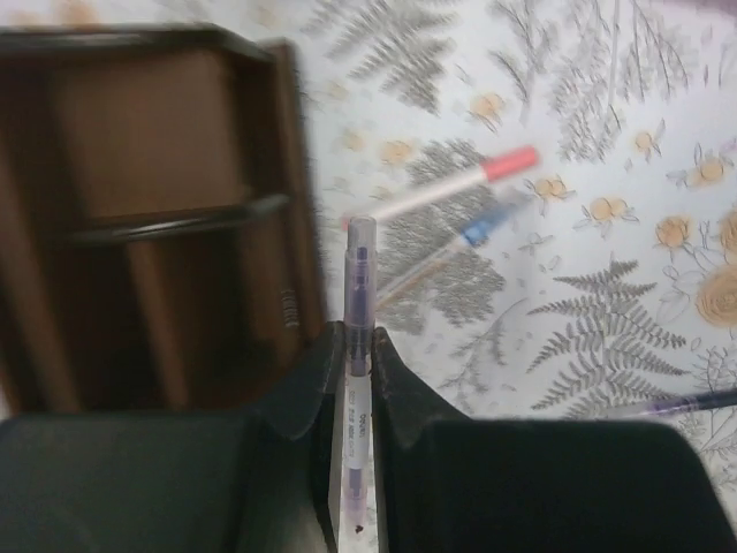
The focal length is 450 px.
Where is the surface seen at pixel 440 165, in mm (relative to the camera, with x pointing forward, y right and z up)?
(276, 50, 71)

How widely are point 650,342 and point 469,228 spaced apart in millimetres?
140

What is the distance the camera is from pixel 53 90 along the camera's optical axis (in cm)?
20.4

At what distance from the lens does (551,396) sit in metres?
0.313

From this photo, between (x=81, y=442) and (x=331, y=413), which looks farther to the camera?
(x=331, y=413)

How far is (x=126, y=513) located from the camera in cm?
3.0

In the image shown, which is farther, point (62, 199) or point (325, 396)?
point (62, 199)

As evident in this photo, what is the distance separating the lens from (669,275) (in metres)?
0.276

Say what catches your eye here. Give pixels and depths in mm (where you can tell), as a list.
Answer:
- thin clear purple pen (359,289)
- dark brown wooden organiser (151,230): 198 mm

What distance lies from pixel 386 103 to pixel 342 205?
0.223 feet

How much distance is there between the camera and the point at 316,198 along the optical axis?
29.5 centimetres

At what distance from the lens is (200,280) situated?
0.250 meters

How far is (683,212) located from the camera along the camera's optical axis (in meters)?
0.264

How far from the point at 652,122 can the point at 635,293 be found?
0.102 metres

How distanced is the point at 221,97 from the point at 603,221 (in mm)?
226

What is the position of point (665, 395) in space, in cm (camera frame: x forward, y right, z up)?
(30.0, 20.5, -7.7)

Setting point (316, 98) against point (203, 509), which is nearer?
point (203, 509)

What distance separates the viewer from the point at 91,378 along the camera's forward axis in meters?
0.222
